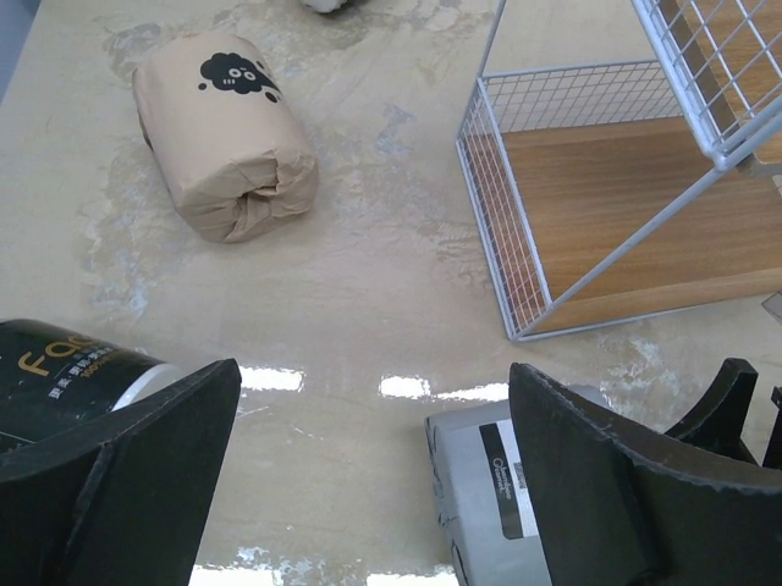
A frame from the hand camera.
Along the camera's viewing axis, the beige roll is 307 millimetres out.
